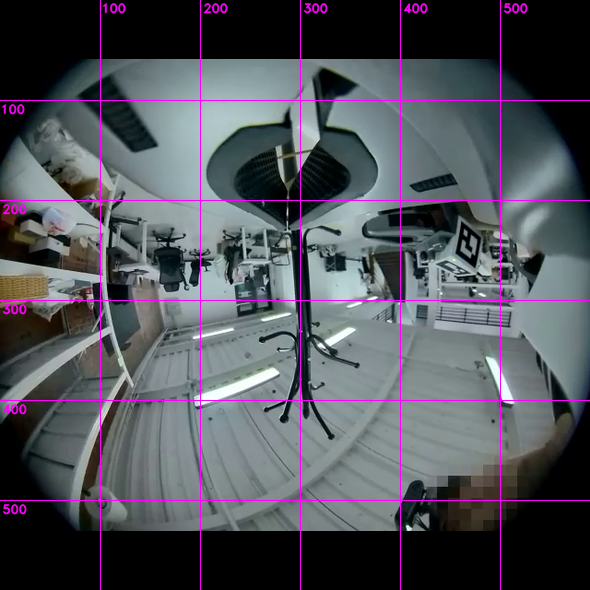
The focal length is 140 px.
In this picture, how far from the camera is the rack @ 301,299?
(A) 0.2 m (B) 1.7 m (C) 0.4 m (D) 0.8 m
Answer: (C) 0.4 m
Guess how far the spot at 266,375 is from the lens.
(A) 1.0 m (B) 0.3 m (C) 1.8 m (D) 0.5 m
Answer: (C) 1.8 m
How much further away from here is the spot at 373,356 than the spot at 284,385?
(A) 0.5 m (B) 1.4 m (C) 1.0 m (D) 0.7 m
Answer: (A) 0.5 m
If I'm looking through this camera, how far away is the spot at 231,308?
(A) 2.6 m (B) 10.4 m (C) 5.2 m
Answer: (C) 5.2 m
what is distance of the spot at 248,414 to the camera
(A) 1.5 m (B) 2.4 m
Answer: (A) 1.5 m
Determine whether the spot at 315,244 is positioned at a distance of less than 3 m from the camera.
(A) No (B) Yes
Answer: (A) No
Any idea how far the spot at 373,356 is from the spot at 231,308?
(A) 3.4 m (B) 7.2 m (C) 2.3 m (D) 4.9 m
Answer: (D) 4.9 m
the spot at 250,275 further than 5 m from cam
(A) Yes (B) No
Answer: (B) No
